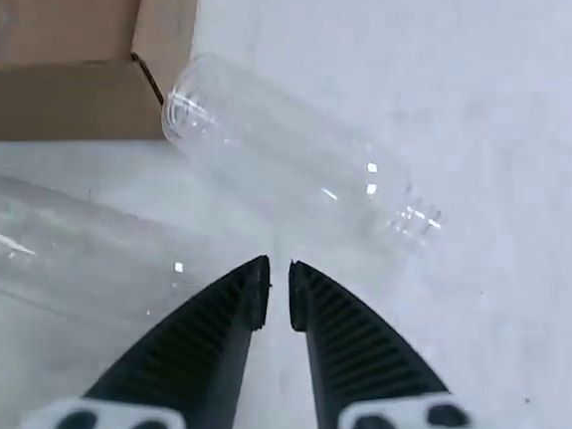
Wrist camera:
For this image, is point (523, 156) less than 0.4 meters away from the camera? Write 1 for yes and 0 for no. 1
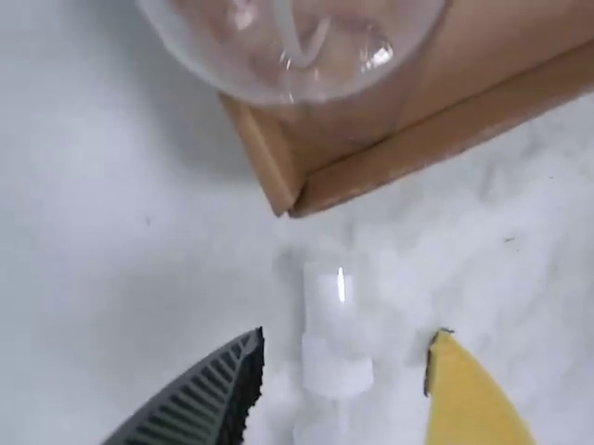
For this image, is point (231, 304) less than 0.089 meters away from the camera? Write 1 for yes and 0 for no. 0
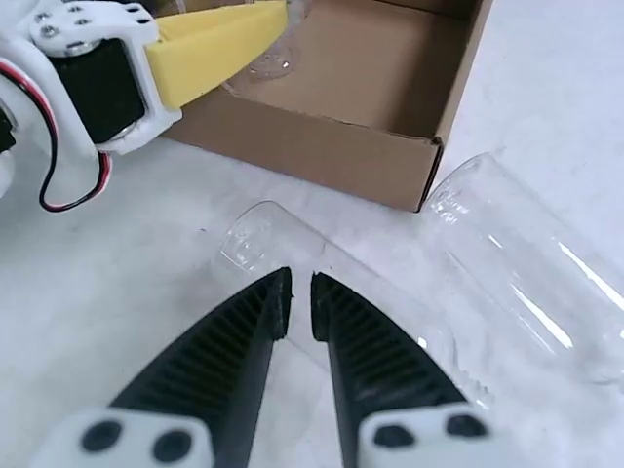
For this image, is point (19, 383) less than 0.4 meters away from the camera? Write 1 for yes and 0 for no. 1
